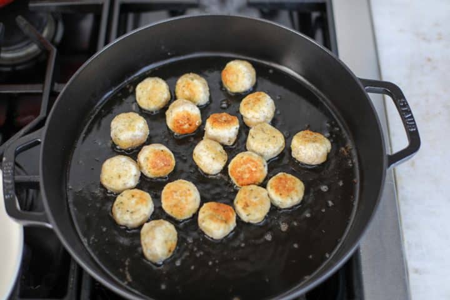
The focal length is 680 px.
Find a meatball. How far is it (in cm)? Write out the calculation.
Pixel: (158, 240)
Edges: (155, 263), (160, 220)
Apparent size = √((160 - 155)² + (263 - 220)²) = 43 px
Real size ≈ 3.8 cm
Distance from the camera = focal length · real size / apparent size = 680 · 3.8 / 43 = 60.1 cm
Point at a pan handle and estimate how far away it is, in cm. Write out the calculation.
Pixel: (404, 117)
Edges: (384, 81), (412, 156)
Apparent size = √((412 - 384)² + (156 - 81)²) = 80 px
Real size ≈ 7.2 cm
Distance from the camera = focal length · real size / apparent size = 680 · 7.2 / 80 = 61.2 cm
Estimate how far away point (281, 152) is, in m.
0.66
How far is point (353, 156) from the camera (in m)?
0.66
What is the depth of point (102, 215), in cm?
63.1
